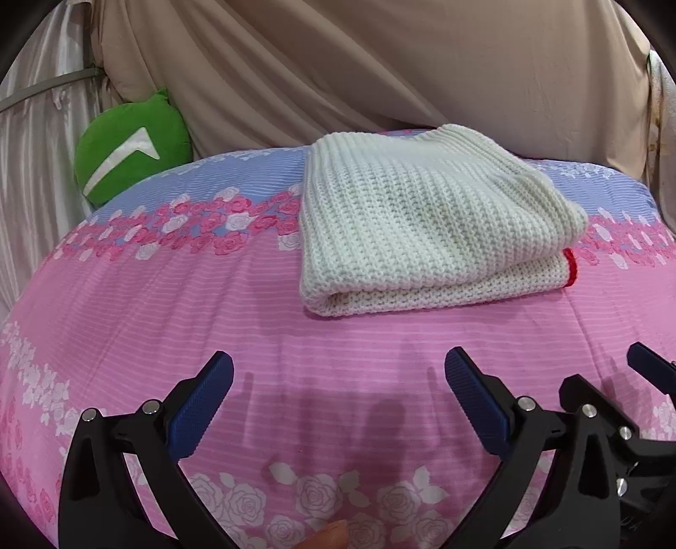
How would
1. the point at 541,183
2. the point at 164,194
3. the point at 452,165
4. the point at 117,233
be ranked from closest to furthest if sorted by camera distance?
the point at 541,183 < the point at 452,165 < the point at 117,233 < the point at 164,194

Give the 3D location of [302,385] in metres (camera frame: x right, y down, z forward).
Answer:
(-0.020, 0.059, 0.132)

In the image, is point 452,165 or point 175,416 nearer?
point 175,416

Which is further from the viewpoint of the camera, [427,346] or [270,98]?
[270,98]

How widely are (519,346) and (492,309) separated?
3.3cm

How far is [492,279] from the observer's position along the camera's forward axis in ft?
0.496

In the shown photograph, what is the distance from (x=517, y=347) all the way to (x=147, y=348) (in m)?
0.249

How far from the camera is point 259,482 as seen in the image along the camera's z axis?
92 mm

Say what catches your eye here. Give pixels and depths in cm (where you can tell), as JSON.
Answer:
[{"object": "white knitted garment", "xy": [423, 220], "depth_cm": 15.4}, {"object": "pink flowered bed cover", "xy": [211, 304], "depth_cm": 17.5}, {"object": "green cushion", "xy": [131, 161], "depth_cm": 42.5}, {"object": "light curtain", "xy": [34, 127]}]

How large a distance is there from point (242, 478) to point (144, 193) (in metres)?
0.463

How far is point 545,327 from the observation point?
0.132 m

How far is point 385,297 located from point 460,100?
0.449 meters

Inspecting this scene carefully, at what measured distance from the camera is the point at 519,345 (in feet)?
0.418

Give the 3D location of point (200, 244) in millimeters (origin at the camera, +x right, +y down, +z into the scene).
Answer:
(-135, -32, 227)

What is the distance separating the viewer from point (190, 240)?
23.3 centimetres

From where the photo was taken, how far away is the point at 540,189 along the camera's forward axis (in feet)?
0.448

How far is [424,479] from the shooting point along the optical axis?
0.089 metres

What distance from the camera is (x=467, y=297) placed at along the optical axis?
0.505 feet
